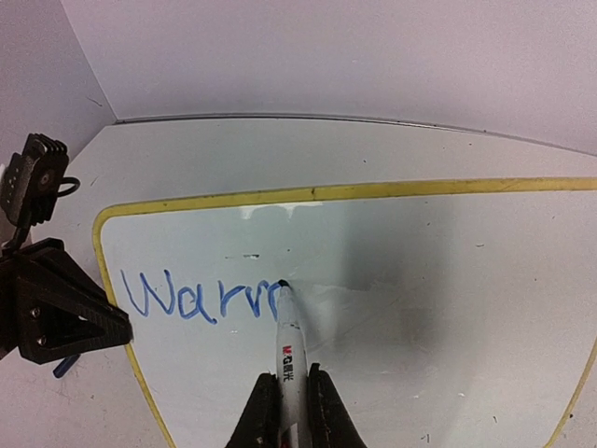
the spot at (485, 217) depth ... 121mm
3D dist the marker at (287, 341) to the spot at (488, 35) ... 484mm
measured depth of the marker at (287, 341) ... 109mm
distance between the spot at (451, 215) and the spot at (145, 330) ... 172mm
